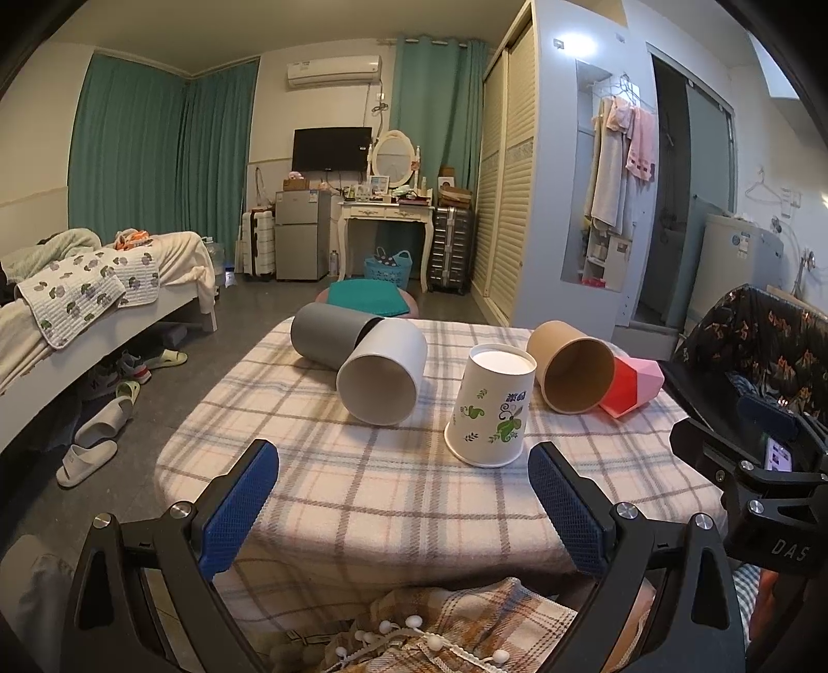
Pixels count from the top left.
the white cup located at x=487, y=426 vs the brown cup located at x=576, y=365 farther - the brown cup
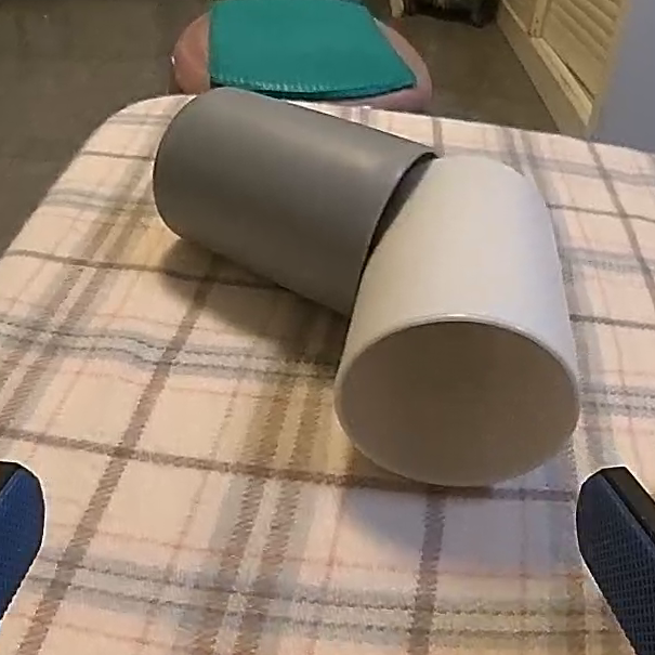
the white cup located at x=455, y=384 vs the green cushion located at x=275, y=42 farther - the green cushion
